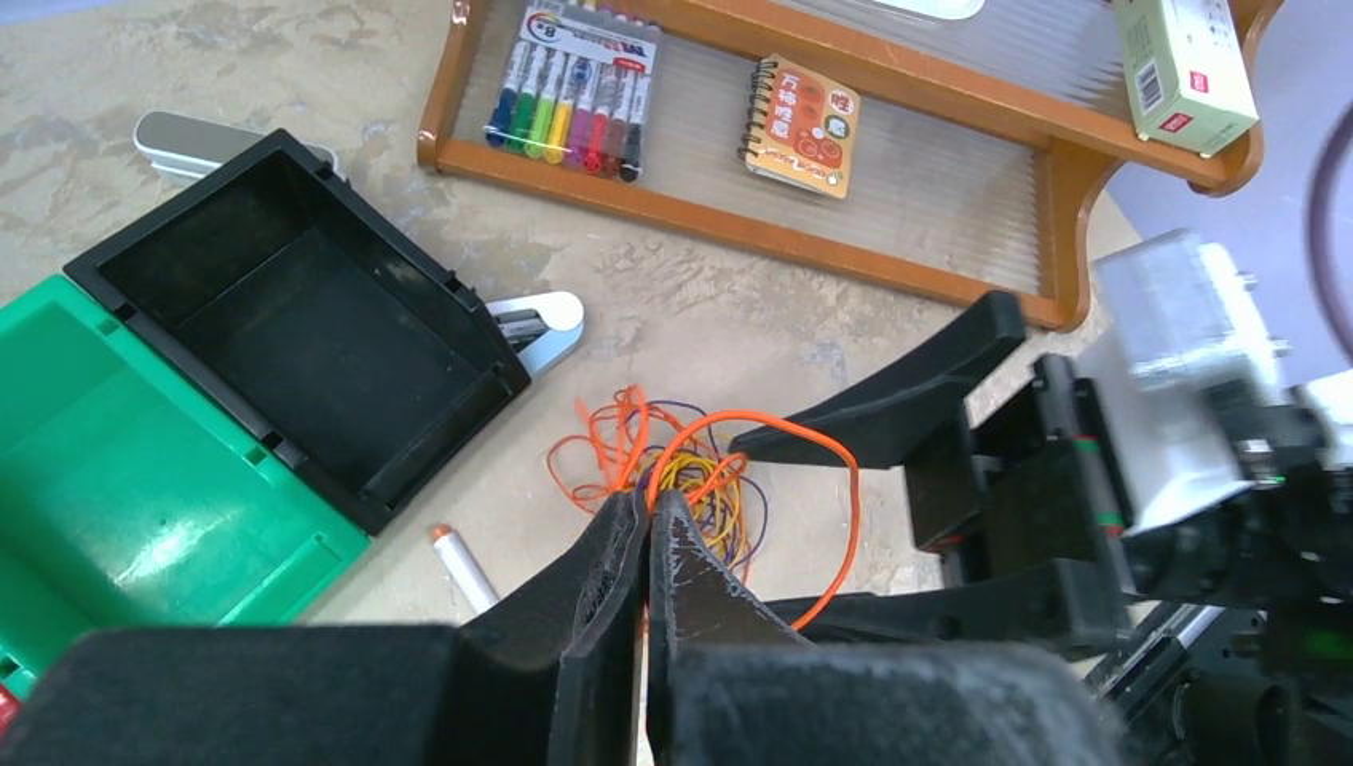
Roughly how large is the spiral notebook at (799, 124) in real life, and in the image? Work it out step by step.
True span ≈ 8.5 cm
Opposite edges: (748, 109), (854, 140)
Span in pixels = √((854 - 748)² + (140 - 109)²) = 110 px
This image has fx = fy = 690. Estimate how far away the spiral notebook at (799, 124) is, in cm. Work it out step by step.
Depth = focal length · true span / span in pixels = 690 · 8.5 / 110 = 53.3 cm
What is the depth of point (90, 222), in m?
0.391
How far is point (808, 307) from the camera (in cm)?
49.9
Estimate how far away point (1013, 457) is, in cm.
24.1
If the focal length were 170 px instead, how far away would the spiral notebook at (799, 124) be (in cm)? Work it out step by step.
Depth = focal length · true span / span in pixels = 170 · 8.5 / 110 = 13.1 cm
